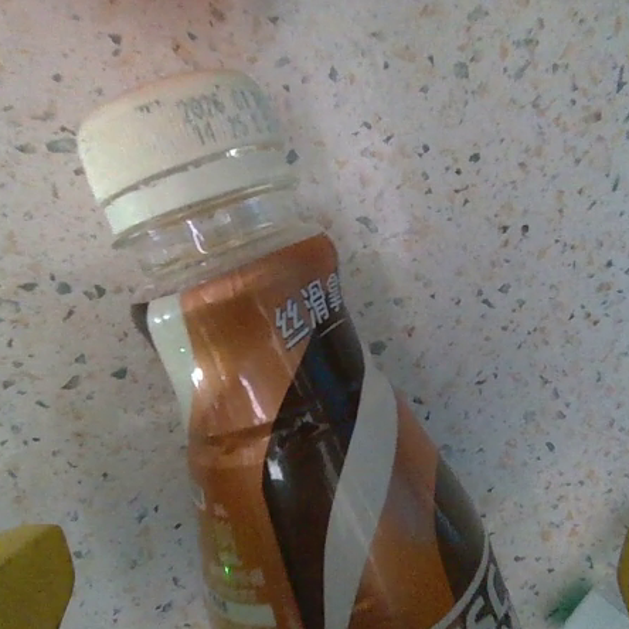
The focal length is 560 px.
Q: With x counting up from the image's left edge, would assigning the bottle at pixel (x=350, y=565)'s x to the white cap at pixel (x=186, y=140) by mistake give an x that is too small or too large?
A: too large
Q: Asked to hand over the left-hand one of the two as seen in the picture, which would you give, the white cap at pixel (x=186, y=140) or the bottle at pixel (x=350, y=565)?
A: the white cap
Q: If fog creeps into the image from the bottom edge, which of the white cap at pixel (x=186, y=140) or the bottle at pixel (x=350, y=565) is swallowed first?
A: the bottle
